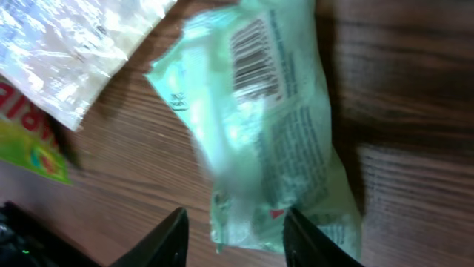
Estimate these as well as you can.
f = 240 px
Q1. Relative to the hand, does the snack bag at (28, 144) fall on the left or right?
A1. left

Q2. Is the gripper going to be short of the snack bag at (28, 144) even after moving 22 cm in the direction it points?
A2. no

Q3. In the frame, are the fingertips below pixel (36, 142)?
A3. yes

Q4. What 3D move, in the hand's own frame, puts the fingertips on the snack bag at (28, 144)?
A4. 17.7 cm to the left, 2.3 cm down, 10.7 cm forward

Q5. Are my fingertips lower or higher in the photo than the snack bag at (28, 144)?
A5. lower

